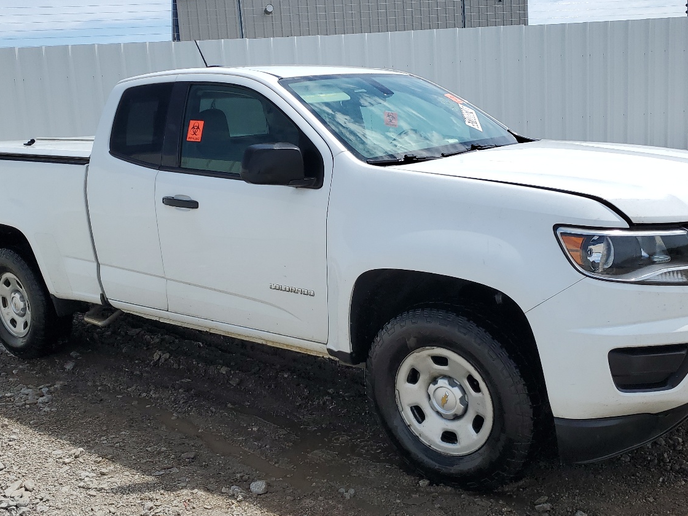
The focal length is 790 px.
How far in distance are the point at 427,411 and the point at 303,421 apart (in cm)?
121

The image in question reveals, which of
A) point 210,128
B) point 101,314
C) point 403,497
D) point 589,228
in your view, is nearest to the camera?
point 589,228

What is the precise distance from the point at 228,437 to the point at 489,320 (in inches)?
71.2

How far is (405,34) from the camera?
35.1 feet

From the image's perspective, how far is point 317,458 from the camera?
4116 millimetres

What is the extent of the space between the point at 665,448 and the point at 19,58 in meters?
9.07

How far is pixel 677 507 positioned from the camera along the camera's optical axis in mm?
3412

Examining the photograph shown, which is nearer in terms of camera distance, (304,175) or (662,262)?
(662,262)

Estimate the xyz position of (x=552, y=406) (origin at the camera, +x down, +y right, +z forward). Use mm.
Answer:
(603, 844, 3199)

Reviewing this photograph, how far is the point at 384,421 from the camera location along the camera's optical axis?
3717 mm

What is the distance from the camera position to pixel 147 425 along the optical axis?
4.64 m

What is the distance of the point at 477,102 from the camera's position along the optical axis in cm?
1099

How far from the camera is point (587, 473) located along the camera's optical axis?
376cm

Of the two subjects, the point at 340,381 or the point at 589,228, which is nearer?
the point at 589,228

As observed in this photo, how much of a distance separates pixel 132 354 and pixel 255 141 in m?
2.41

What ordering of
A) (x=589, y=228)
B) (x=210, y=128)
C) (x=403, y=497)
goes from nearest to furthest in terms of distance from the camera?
1. (x=589, y=228)
2. (x=403, y=497)
3. (x=210, y=128)

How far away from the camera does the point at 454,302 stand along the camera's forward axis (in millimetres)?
3525

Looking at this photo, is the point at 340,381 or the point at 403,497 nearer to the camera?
the point at 403,497

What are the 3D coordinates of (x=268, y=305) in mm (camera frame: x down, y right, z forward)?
(247, -393, 4112)

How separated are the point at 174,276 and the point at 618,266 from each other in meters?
2.52

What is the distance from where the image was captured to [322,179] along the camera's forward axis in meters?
3.82

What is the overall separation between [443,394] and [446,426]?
0.54ft

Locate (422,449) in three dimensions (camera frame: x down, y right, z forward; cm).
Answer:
(88, 36, 362)
